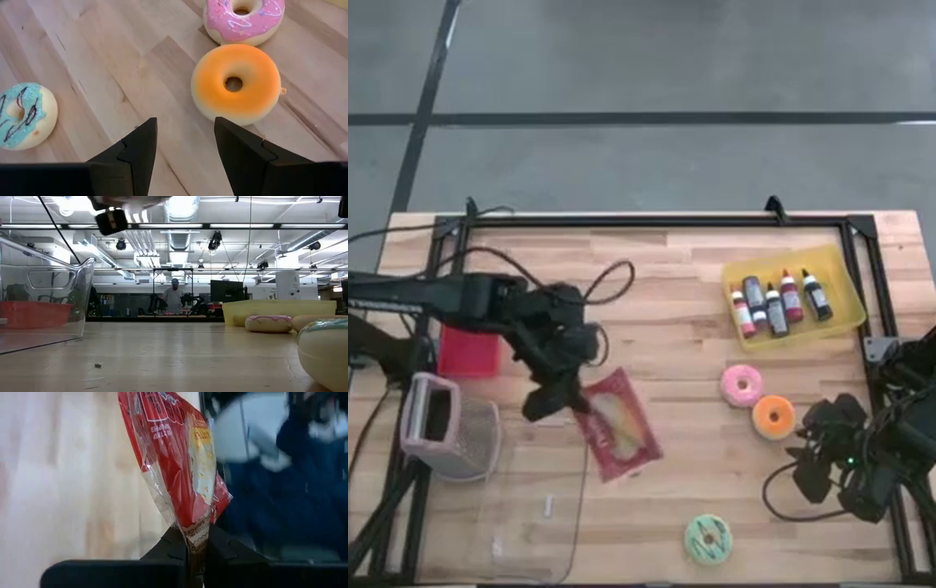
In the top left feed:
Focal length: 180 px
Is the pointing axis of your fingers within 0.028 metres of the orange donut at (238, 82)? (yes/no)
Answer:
No.
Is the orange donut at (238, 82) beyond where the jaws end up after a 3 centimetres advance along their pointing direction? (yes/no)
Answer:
Yes.
